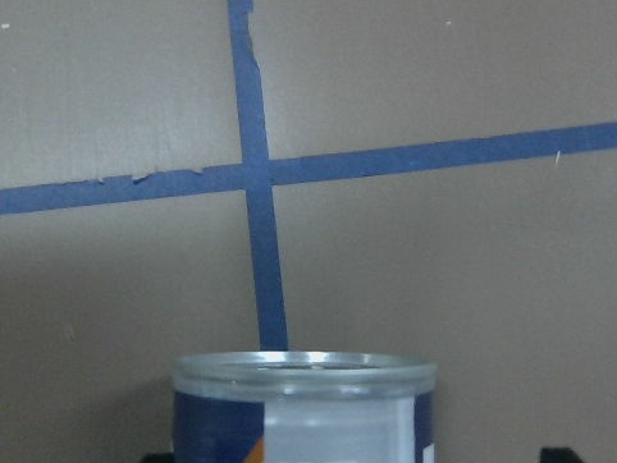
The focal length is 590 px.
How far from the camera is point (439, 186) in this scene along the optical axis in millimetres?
216

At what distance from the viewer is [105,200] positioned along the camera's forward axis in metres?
0.219

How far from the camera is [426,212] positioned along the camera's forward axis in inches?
8.47

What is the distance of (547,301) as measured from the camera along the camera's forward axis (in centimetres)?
21.0

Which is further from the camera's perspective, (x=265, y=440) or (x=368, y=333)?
(x=368, y=333)

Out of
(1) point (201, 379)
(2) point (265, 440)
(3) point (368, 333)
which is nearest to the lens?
(2) point (265, 440)

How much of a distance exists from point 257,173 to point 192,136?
0.028m

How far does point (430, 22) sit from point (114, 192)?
0.438 feet

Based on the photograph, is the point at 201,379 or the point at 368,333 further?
the point at 368,333

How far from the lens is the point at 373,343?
0.687 ft

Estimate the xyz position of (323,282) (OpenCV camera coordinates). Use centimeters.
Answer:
(0.5, 1.8, 21.3)

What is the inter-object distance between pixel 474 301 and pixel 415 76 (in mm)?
85

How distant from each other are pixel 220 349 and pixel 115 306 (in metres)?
0.041

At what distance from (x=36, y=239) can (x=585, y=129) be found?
0.205 metres

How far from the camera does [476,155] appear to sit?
0.217 metres

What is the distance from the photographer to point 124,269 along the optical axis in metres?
0.216

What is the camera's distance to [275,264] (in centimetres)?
21.4

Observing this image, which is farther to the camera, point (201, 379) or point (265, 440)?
point (201, 379)

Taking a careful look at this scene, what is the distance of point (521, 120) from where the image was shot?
21.9 cm

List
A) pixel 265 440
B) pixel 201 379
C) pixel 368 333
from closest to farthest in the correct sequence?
1. pixel 265 440
2. pixel 201 379
3. pixel 368 333

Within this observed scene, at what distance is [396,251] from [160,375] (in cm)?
9.5

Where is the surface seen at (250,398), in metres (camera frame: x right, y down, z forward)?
(-0.014, 0.041, 0.144)

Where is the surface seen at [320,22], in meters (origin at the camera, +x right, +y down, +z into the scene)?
(0.005, -0.079, 0.226)
